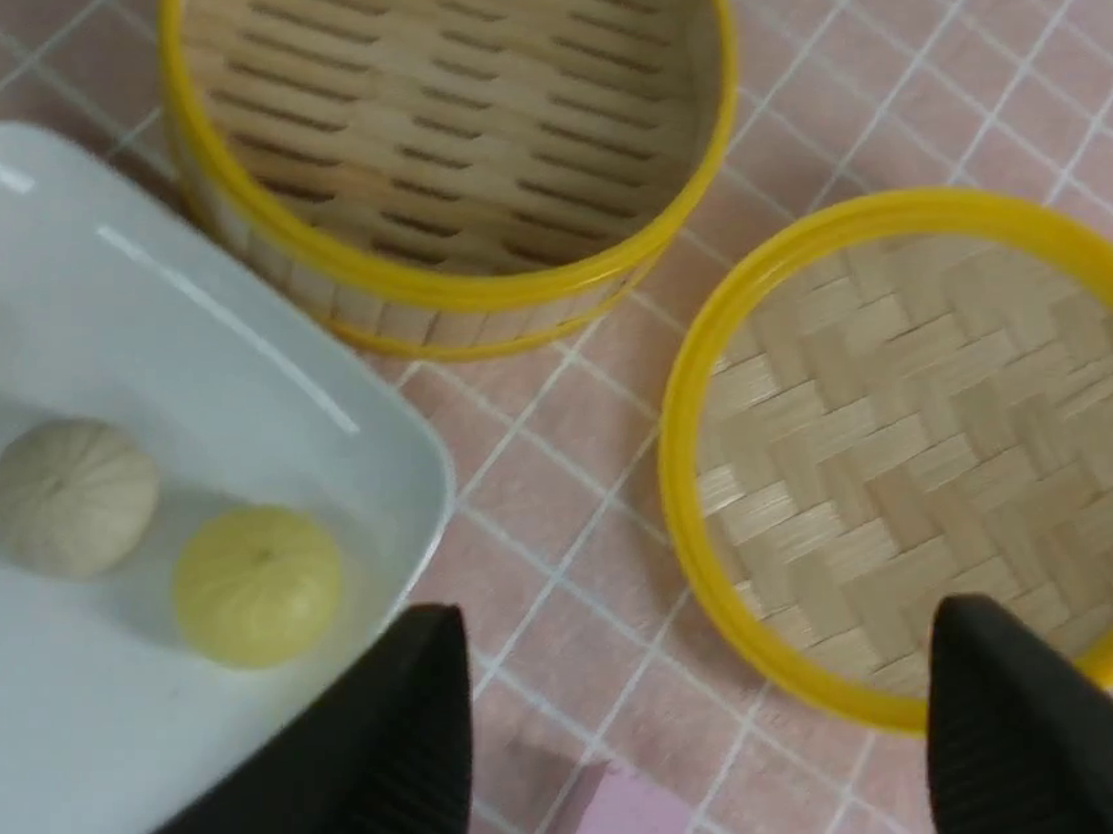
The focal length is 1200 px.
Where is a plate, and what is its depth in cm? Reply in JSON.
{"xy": [1, 703], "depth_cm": 40.4}
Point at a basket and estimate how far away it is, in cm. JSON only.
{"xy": [454, 85], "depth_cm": 50.2}
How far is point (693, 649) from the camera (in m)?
0.481
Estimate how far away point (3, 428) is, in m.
0.432
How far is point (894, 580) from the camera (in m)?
0.494
